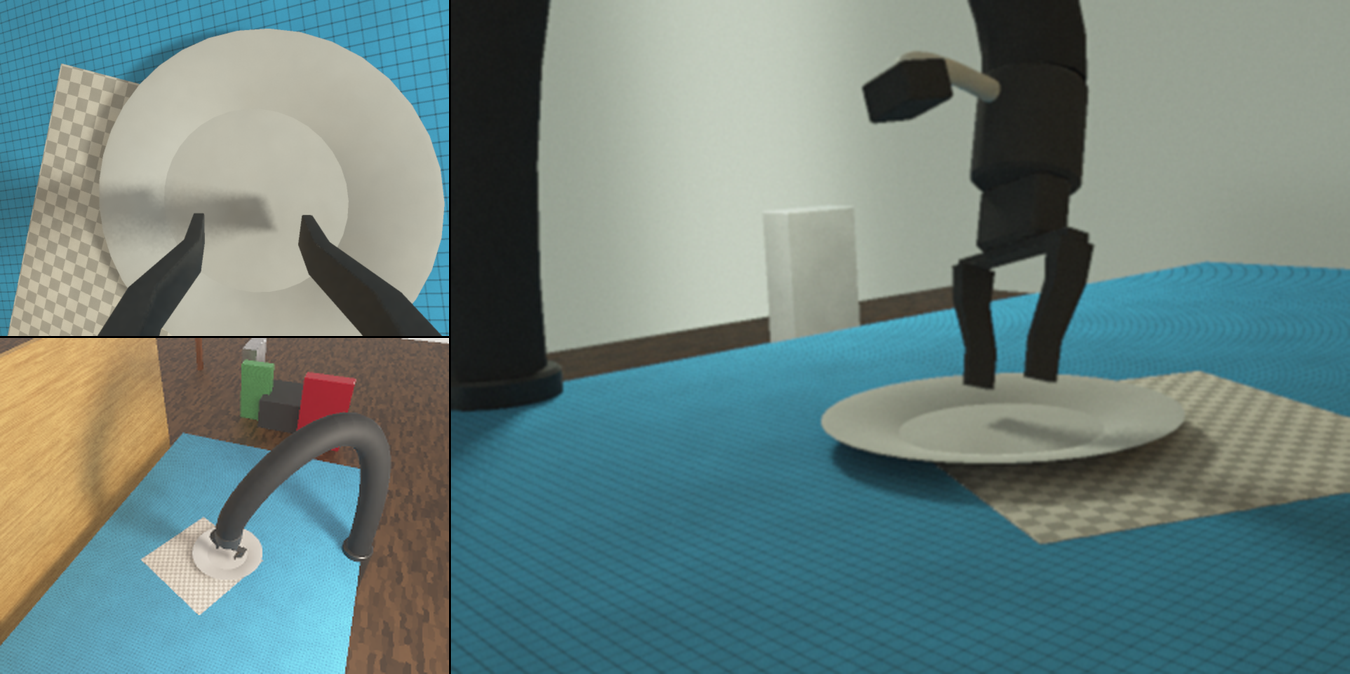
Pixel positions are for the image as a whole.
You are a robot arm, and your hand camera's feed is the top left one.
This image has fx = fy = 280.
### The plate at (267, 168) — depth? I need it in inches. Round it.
7 in

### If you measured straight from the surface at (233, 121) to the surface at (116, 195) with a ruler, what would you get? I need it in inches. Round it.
4 in

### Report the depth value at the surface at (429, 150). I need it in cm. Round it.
15 cm

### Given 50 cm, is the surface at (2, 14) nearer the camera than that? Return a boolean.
True

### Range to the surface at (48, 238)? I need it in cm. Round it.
23 cm

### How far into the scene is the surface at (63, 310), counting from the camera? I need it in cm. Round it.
24 cm

